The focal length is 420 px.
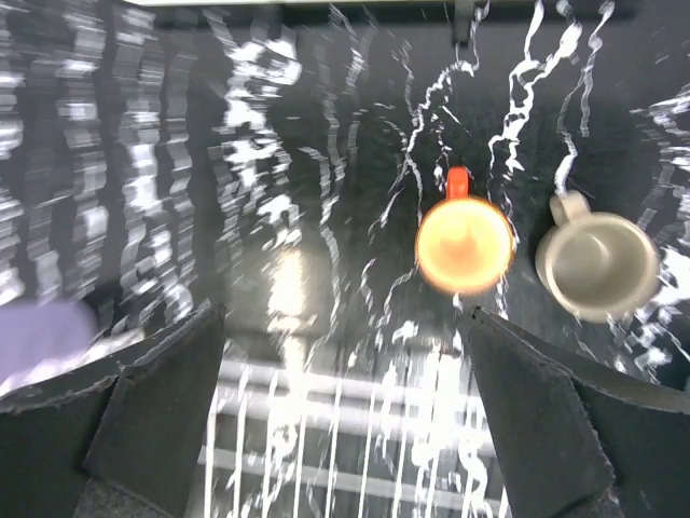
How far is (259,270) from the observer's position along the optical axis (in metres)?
0.37

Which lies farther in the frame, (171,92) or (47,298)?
(47,298)

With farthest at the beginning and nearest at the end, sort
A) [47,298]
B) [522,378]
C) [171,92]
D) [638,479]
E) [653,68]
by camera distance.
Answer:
[47,298] > [171,92] > [653,68] > [522,378] > [638,479]

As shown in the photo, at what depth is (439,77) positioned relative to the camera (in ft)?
1.06

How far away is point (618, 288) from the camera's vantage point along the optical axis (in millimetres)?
286

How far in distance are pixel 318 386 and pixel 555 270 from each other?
21.9cm

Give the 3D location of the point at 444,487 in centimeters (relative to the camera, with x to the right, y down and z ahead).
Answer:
(8.3, 19.4, 36.3)

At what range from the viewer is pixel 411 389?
0.36 m

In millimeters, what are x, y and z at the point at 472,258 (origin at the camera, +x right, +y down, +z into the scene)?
(85, -4, 292)

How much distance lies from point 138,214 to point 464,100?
0.980ft

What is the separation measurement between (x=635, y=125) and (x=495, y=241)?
5.60 inches

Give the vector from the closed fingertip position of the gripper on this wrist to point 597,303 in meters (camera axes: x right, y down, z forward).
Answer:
(0.170, 0.008, 0.134)

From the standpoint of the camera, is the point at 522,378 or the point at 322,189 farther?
the point at 322,189

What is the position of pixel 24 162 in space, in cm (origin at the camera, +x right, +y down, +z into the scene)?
(-31.1, -9.7, 40.0)

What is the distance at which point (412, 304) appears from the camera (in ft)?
1.15

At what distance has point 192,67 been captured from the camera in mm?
359

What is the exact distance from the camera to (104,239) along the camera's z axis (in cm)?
39.4

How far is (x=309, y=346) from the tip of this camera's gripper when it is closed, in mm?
229

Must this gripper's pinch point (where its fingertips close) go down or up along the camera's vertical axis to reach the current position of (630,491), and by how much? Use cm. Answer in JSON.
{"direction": "down", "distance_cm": 1.6}

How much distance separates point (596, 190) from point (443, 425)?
0.22 m

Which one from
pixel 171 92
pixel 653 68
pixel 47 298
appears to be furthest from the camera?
pixel 47 298

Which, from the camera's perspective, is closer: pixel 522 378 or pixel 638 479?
pixel 638 479

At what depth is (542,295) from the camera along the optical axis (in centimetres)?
33.0

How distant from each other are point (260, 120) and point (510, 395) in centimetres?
31.1

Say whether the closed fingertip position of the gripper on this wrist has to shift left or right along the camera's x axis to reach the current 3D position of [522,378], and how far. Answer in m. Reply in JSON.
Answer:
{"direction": "right", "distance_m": 0.044}

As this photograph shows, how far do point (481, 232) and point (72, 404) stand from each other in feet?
0.86

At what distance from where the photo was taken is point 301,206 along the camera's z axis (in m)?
0.36
